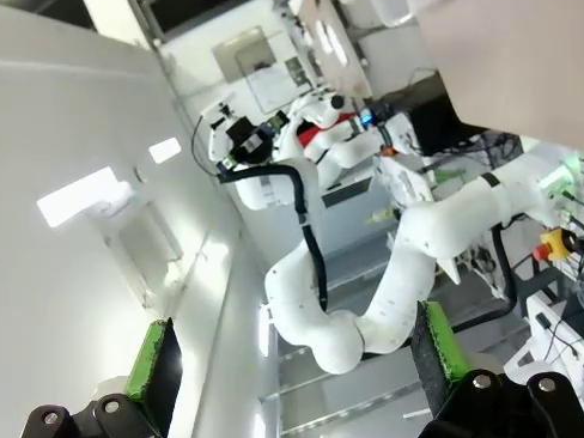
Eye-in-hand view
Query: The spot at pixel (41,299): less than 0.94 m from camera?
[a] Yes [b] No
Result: [b]
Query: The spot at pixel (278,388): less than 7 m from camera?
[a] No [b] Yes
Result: [b]
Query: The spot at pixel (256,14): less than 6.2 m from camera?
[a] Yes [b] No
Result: [a]
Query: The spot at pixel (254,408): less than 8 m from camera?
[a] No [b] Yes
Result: [b]
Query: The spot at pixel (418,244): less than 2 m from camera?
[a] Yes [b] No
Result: [a]
